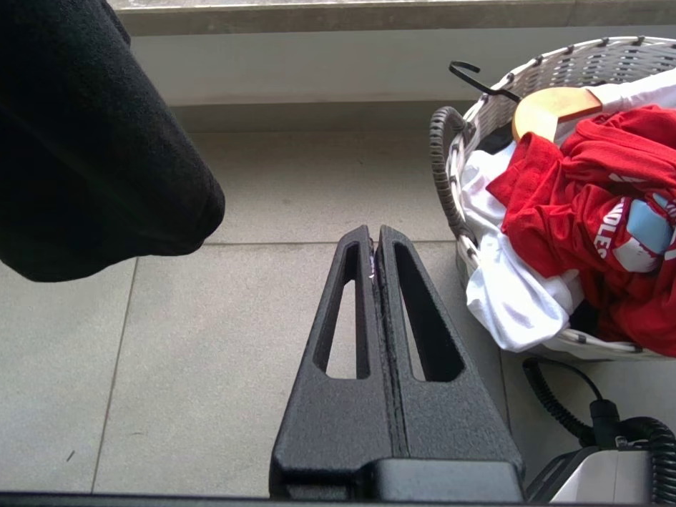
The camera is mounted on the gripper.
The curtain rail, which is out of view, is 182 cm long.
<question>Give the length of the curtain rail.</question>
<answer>182 cm</answer>
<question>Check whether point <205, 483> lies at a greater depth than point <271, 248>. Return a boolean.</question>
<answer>False</answer>
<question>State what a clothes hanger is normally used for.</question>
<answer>Hanging up clothes</answer>
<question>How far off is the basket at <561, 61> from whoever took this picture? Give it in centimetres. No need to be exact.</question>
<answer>52</answer>
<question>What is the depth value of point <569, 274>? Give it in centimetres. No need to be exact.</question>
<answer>41</answer>
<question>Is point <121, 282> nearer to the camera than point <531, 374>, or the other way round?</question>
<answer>point <531, 374></answer>
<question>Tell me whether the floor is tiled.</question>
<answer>Yes, the floor is covered in tiles.</answer>
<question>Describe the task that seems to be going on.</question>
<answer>The gripper seems to be handling laundry, perhaps moving clothes to or from the basket.</answer>
